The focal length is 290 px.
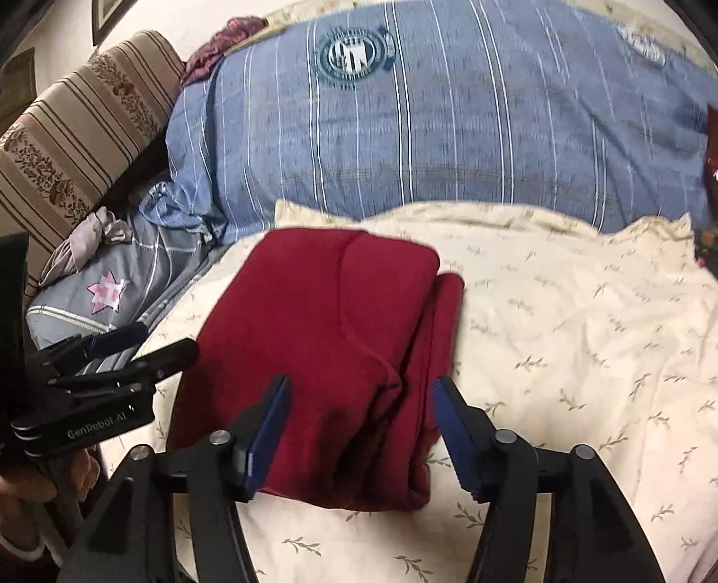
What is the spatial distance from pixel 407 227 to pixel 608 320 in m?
0.290

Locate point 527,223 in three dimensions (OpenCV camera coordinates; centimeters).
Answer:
(24.7, -10.3, 36.9)

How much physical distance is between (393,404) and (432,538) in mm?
88

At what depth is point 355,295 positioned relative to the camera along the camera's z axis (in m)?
0.208

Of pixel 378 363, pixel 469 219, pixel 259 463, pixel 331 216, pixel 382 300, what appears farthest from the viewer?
pixel 331 216

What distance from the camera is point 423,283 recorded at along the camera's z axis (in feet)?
0.682

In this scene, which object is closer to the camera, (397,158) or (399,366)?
(399,366)

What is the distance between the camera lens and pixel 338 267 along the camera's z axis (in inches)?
9.22

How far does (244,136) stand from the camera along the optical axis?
1.612 feet

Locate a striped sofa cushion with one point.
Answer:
[64,140]

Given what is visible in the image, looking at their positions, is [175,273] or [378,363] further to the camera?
[175,273]

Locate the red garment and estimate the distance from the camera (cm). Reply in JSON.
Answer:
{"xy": [324, 348], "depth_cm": 18.0}

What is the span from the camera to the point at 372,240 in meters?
0.254

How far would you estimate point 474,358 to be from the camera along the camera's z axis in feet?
0.676

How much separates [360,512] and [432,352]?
11.5 cm

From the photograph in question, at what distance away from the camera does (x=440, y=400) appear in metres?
0.101

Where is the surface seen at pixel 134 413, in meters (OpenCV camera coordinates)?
(-0.108, 0.057, 0.099)

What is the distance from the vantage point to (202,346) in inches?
7.92

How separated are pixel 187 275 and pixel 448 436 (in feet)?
1.742
